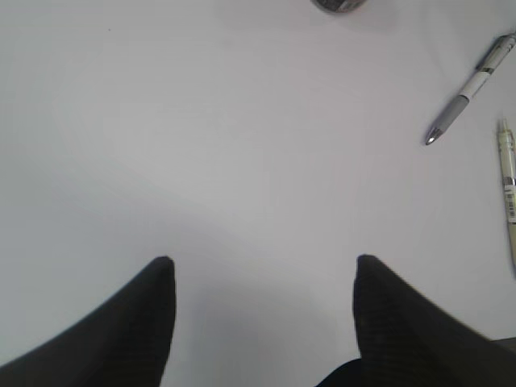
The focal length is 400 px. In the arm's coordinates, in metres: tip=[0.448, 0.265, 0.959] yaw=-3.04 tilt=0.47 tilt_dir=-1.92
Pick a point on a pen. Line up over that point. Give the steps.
Pen: at (505, 42)
Where the gripper would land: (209, 234)
Offset right in the image ~ 0.258 m
Offset up in the image ~ 0.169 m
Image right, in the arm's axes = (cos(yaw), sin(yaw)) = (cos(-3.04), sin(-3.04)) = (-0.995, -0.101)
Image up, in the arm's axes = (-sin(yaw), cos(yaw)) = (0.101, -0.995)
Move = offset right * image right + offset up * image up = 0.258 * (-0.995, -0.101) + 0.169 * (0.101, -0.995) = (-0.240, -0.194) m
Goal = tip + move = (0.448, 0.265) + (-0.240, -0.194) = (0.208, 0.071) m
Length of the move = sqrt((-0.240)**2 + (-0.194)**2) = 0.309 m
Lined up before the move (within 0.02 m)? 0.309 >= 0.02, so no
